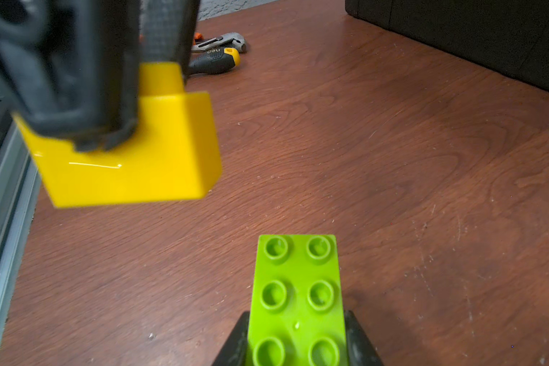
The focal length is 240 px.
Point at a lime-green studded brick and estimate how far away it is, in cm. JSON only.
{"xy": [298, 351], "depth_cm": 7.3}
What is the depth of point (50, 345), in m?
0.142
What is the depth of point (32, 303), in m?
0.159
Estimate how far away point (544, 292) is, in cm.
13.2
